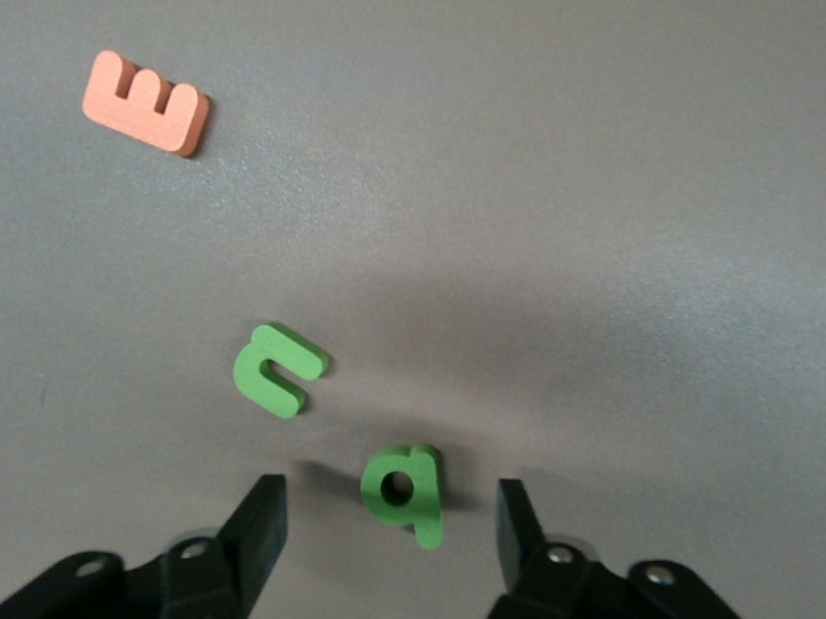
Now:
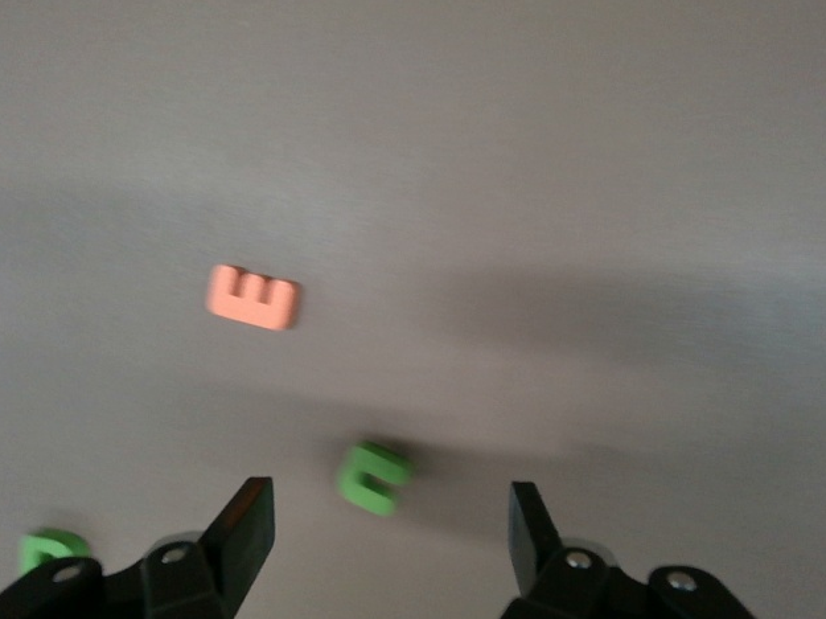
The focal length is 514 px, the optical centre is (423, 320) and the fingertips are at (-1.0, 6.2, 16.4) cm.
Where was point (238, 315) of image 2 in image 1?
[124, 126]
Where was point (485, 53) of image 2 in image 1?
out of view
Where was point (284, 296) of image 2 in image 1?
[189, 110]
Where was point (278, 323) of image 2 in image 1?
[178, 145]
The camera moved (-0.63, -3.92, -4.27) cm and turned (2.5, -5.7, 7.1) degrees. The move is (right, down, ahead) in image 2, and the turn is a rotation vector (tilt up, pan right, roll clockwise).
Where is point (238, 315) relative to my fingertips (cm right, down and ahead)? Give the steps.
Match in image 1: (124, 126)
Lens distortion: small
With the camera's turn undone = (124, 126) rotated by (-2.5, 5.7, -7.1) degrees = (174, 193)
Shift in y = 193 − 315 = -122 px
Pixels from centre = 193 − 320 = -127 px
Depth = (focal length × move down − pixels from centre × move ahead) / shift = (514 × (-3.92) − (-127) × (-4.27)) / (-122) = (-2014.88 − 542.29) / (-122) = -2557.17 / (-122) = 21.0 cm
Right of the camera = (x − centre x) × depth / focal length = (238 − 423) × 21.0 / 514 = -7.6 cm
Down from the camera = (y − centre y) × depth / focal length = (315 − 320) × 21.0 / 514 = -0.2 cm
Offset = (right, down, depth) − fingertips = (-7.6, -0.2, 21.0) − (-1.0, 6.2, 16.4) = (-6.6, -6.4, 4.6) cm
Between the fingers? no
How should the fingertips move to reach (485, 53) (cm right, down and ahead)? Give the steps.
Match in image 1: out of view, so can't triangulate
Estimated depth ≈ 19.1 cm
Right of the camera = (x − centre x) × depth / focal length = (485 − 423) × 19.1 / 514 = 2.3 cm
Down from the camera = (y − centre y) × depth / focal length = (53 − 320) × 19.1 / 514 = -9.9 cm
Offset = (right, down, depth) − fingertips = (2.3, -9.9, 19.1) − (-1.0, 6.2, 16.4) = (3.3, -16.1, 2.7) cm
Between the fingers? no
